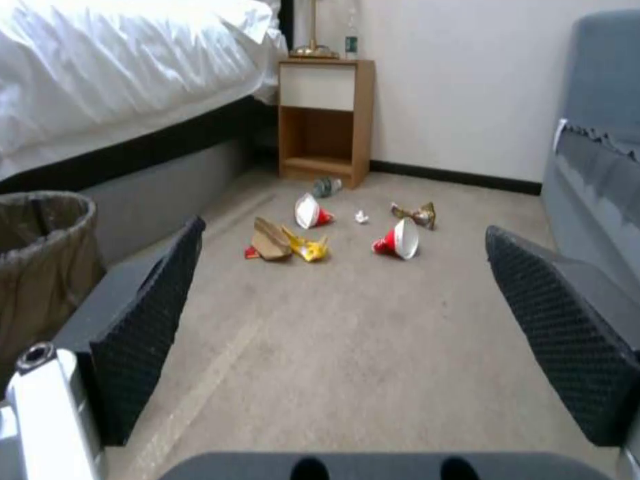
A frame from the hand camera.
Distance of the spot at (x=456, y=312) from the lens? About 77.5 cm
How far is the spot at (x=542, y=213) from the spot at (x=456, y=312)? About 77.3 cm
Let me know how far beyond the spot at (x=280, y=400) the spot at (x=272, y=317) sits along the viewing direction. About 17.9 cm
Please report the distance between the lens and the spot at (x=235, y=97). About 123.8 cm
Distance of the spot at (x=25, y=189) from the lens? About 71.7 cm
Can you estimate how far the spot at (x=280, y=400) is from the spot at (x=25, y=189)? About 65.8 cm
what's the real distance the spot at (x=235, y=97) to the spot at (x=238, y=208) About 30.9 cm
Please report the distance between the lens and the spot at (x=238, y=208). About 127.0 cm
